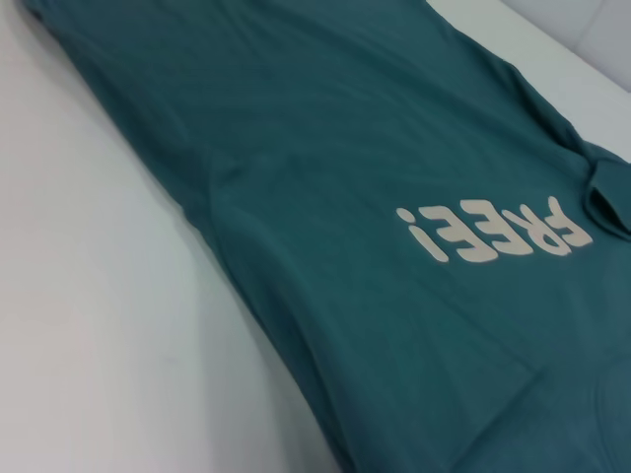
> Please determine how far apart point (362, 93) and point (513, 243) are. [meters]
0.190 meters
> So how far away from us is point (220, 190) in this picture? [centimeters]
32.7 centimeters
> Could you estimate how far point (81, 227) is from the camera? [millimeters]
273 millimeters
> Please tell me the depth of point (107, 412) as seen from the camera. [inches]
8.3 inches
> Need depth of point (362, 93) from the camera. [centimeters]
50.9 centimeters
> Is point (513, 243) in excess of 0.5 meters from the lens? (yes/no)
No
